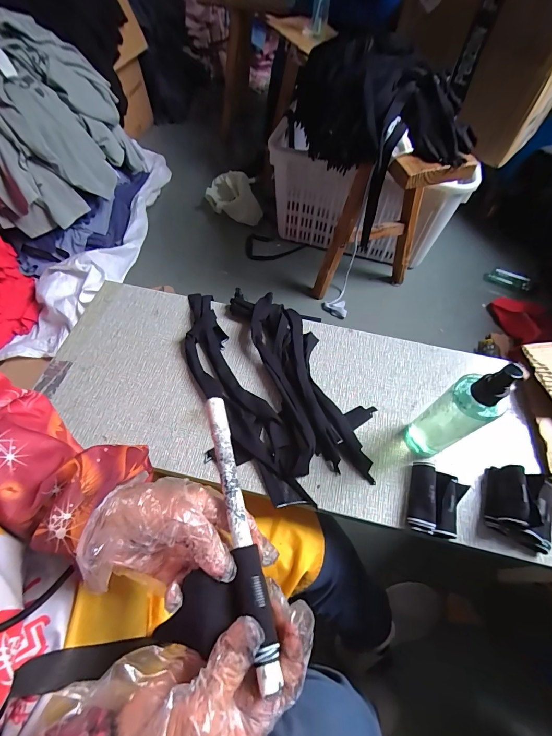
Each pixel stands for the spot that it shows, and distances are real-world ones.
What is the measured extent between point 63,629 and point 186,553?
11.4 cm

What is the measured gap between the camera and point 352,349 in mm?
510

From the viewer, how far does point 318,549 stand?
1.383ft

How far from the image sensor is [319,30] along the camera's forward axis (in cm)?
105.8

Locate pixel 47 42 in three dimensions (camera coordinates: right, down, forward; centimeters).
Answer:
(-70.8, -100.7, 101.3)

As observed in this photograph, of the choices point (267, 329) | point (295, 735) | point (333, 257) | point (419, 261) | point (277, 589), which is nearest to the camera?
point (277, 589)

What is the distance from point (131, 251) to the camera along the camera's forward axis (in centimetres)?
124.5

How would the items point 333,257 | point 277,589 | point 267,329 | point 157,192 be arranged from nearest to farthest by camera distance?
point 277,589
point 267,329
point 333,257
point 157,192

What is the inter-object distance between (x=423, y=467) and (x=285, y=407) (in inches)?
7.37

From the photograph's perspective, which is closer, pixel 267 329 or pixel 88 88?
pixel 267 329

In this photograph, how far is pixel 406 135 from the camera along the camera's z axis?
2.426 feet

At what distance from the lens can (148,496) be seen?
0.248m

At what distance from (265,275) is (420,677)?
1.333 metres

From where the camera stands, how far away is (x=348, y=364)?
498 mm

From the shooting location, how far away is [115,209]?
130.7cm

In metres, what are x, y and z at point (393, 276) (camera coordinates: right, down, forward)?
(0.456, -0.355, 1.268)

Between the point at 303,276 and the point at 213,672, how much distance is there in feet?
3.897

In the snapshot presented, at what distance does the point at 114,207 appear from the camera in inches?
51.42

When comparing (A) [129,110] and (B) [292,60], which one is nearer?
(B) [292,60]

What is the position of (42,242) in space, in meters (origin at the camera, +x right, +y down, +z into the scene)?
(-0.811, -0.435, 1.135)

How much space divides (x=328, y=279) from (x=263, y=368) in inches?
29.56

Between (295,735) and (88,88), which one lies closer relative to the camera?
(295,735)

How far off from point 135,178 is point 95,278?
565 millimetres
